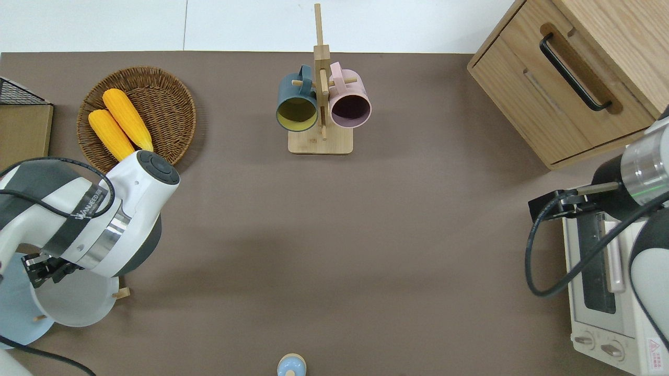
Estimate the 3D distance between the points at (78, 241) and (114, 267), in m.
0.052
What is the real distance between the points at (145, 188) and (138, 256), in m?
0.090
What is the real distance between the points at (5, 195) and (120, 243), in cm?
12.3
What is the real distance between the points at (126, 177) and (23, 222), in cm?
12.6
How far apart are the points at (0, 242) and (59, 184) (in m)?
0.080
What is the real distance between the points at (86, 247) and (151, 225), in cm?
7.7
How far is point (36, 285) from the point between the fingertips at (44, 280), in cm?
2.3
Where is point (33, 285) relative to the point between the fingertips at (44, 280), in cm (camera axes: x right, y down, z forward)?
0.2, 0.1, -2.6
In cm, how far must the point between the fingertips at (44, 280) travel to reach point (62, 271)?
3.7
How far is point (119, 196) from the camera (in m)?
0.500
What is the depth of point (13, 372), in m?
0.341
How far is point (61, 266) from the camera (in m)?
0.597
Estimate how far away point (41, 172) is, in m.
0.409
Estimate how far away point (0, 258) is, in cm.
37.1
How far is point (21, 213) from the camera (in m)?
0.392
